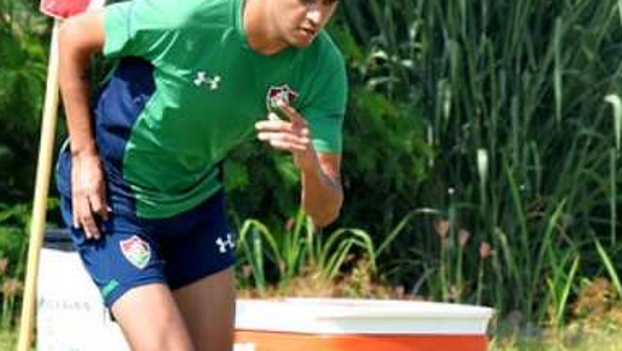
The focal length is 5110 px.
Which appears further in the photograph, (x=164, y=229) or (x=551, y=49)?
(x=551, y=49)

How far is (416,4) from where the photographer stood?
35192 mm

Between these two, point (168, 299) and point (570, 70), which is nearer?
point (168, 299)

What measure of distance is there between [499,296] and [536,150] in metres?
1.04

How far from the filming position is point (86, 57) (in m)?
14.5

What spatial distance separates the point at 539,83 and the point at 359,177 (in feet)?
4.98

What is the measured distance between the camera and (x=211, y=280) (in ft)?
49.0

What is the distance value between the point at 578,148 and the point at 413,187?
4.10ft

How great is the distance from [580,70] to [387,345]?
1784 cm

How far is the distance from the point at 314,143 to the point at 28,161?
19.5 metres

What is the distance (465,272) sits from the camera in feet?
116

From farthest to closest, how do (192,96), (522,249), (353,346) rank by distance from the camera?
(522,249)
(353,346)
(192,96)

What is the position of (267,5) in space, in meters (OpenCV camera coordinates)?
(-0.12, -0.47, 14.17)

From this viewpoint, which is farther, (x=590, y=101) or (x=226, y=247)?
(x=590, y=101)

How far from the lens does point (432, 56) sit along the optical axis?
35.4 m

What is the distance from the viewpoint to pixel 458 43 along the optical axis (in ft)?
115

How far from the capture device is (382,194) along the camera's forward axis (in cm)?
3578

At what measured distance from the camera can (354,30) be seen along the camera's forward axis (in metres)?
35.8

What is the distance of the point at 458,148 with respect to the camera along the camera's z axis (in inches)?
1383

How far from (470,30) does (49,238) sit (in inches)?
655

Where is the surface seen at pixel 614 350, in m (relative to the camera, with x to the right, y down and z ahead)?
(1.84, 1.06, 30.88)

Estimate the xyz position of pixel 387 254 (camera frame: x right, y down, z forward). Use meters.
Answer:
(0.54, 0.56, 36.03)

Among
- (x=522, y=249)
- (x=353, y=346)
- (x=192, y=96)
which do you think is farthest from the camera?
(x=522, y=249)
